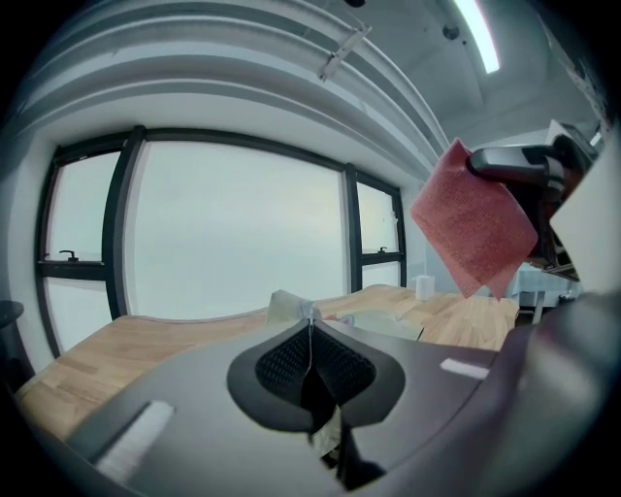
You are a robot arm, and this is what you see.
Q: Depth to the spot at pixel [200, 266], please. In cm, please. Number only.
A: 72.7
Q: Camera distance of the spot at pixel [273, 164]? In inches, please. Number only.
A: 38.0
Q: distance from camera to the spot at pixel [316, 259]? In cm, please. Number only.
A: 110.9
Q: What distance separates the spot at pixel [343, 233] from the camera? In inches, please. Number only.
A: 49.0
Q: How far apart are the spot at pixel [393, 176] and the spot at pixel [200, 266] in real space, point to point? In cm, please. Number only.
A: 186.7
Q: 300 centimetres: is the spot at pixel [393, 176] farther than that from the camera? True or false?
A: False
